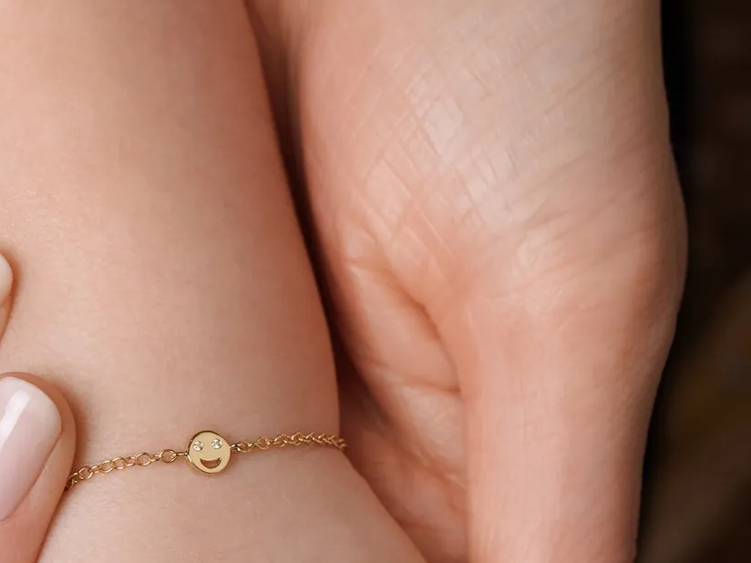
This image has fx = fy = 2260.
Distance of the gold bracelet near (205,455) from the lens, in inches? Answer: 11.5 inches
